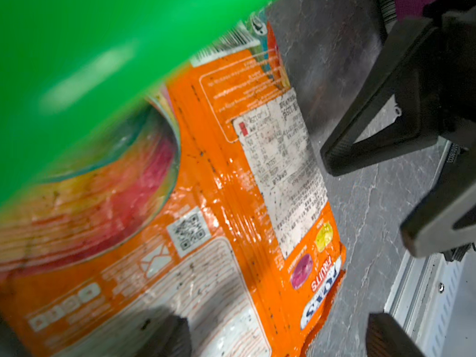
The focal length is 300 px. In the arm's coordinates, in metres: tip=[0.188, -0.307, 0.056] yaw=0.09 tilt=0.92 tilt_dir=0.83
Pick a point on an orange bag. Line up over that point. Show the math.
Orange bag: at (180, 219)
Spot straight below the gripper: (273, 333)
Gap right in the image ≈ -0.019 m
Gap up in the image ≈ 0.033 m
Image right, in the arm's axes = (cos(yaw), sin(yaw)) = (cos(0.09), sin(0.09)) = (0.996, 0.090)
Image up, in the arm's axes = (-sin(yaw), cos(yaw)) = (-0.090, 0.996)
Move = gap right × image right + gap up × image up = -0.019 × (0.996, 0.090) + 0.033 × (-0.090, 0.996) = (-0.022, 0.031) m
New position = tip + move = (0.188, -0.307) + (-0.022, 0.031) = (0.166, -0.276) m
Length of the move = √((-0.022)² + 0.031²) = 0.038 m
Lined up already (within 0.02 m)? 0.038 ≥ 0.02, so no
